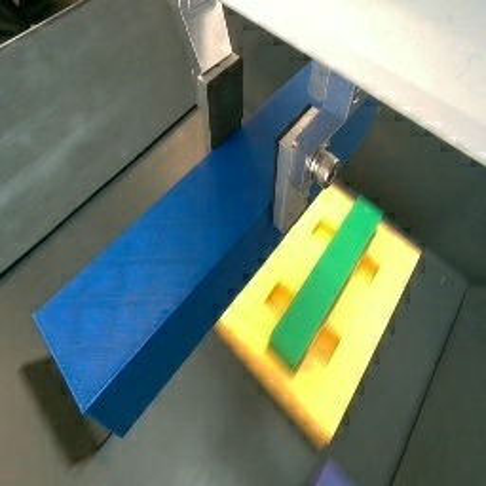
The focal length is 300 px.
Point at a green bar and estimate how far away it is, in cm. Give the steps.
Position in the image: (321, 285)
Edge pixels: (280, 357), (369, 205)
Apparent size = √((369 - 280)² + (357 - 205)²) = 176 px
Physical size ≈ 20.2 cm
Distance from the camera = focal length × physical size / apparent size = 300 × 20.2 / 176 = 34.4 cm
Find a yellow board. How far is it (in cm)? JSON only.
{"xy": [390, 297], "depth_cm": 37.4}
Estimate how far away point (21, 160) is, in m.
0.46
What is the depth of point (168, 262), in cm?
11.5
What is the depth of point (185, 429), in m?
0.36
